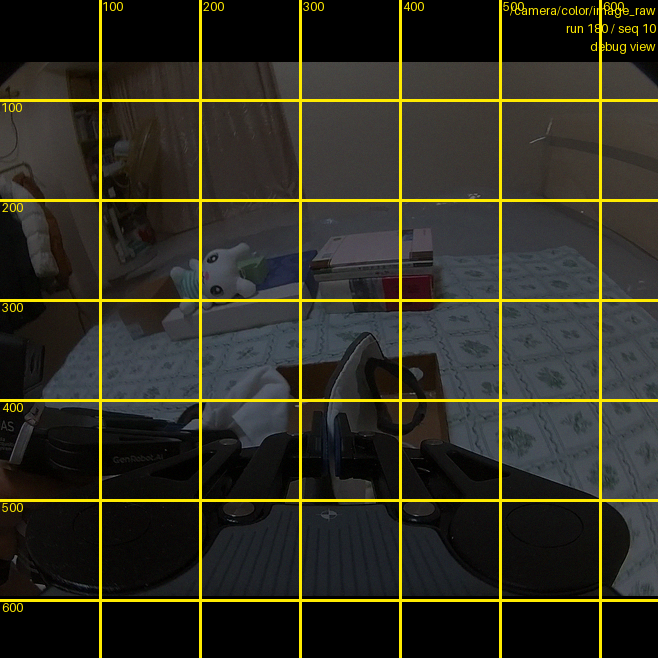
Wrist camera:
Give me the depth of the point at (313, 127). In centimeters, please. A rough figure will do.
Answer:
110
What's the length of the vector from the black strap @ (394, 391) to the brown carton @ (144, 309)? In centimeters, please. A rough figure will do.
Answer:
66
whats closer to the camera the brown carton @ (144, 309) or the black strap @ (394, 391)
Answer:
black strap
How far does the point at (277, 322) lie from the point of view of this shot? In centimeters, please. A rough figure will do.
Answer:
63
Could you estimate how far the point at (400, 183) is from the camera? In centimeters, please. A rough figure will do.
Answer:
123
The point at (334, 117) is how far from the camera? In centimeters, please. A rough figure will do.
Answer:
107
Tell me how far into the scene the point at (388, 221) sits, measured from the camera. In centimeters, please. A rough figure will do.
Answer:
107
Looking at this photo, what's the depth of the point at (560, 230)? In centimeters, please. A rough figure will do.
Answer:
79
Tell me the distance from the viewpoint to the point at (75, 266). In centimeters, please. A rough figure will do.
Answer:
139
